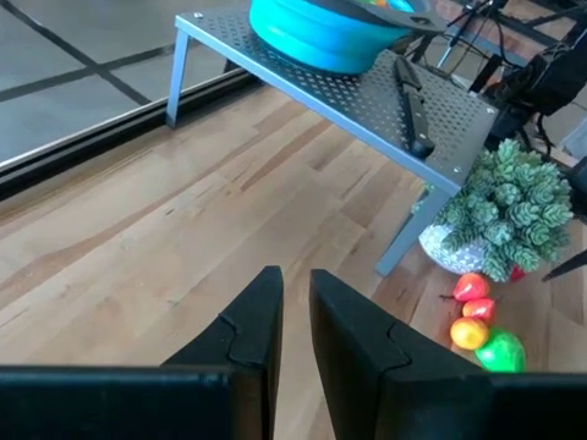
(1) what is distance of the black-handled knife seen at x=412, y=108 to the camera
Solution: 39.3cm
(2) In terms of distance to the camera, which is greater: the spot at x=582, y=174 or the spot at x=186, y=247?
Solution: The spot at x=582, y=174
(3) From this vantage point, how far off is the spot at x=511, y=138?
Solution: 71.2cm
(4) For this image, is the spot at x=547, y=315 less than 100cm away from the camera?
Solution: Yes
(5) What is the distance between the camera and the spot at x=418, y=93?
Solution: 44.7cm
